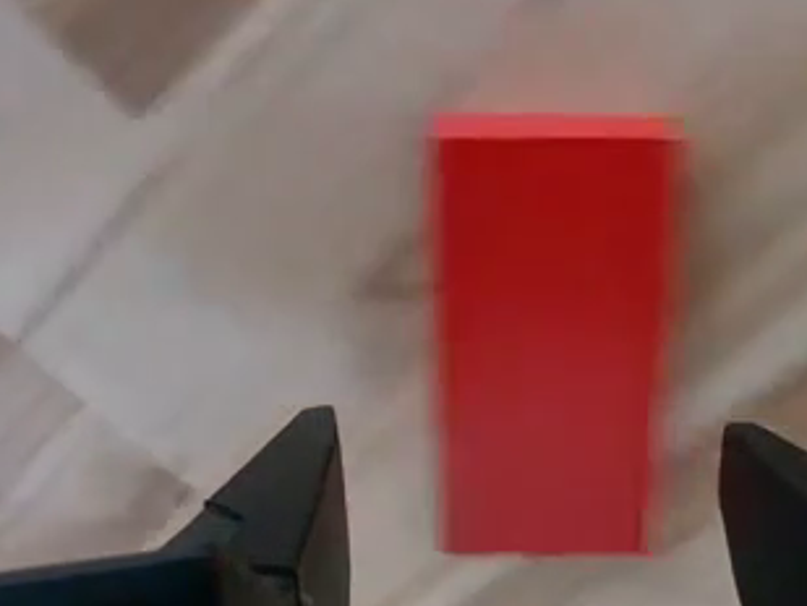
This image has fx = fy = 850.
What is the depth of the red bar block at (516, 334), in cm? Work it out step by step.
Physical size ≈ 3.0 cm
Opposite edges: (437, 334), (664, 334)
Apparent size = 664 - 437 = 227 px
Depth = focal length * physical size / apparent size = 850 * 3.0 / 227 = 11.2 cm
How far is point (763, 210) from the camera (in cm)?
12.1
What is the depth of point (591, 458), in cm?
12.1
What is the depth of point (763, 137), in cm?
11.7
